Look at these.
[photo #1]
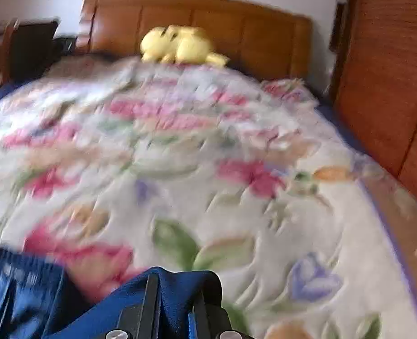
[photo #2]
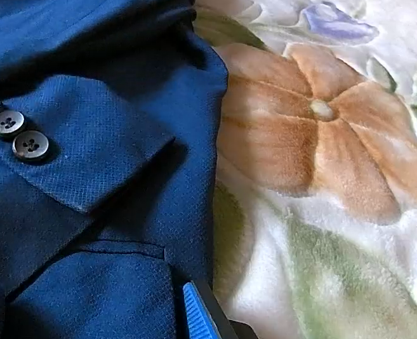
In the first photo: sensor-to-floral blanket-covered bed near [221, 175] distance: 53.8 cm
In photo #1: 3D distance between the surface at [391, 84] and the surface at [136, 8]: 139.0 cm
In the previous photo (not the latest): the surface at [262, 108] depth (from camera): 98.5 cm
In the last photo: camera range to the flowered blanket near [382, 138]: 20.8 cm
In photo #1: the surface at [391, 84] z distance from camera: 79.8 cm
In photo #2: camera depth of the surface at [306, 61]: 24.7 cm
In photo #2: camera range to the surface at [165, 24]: 20.2 cm
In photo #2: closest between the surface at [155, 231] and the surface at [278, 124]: the surface at [155, 231]
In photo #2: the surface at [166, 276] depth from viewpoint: 11.2 cm
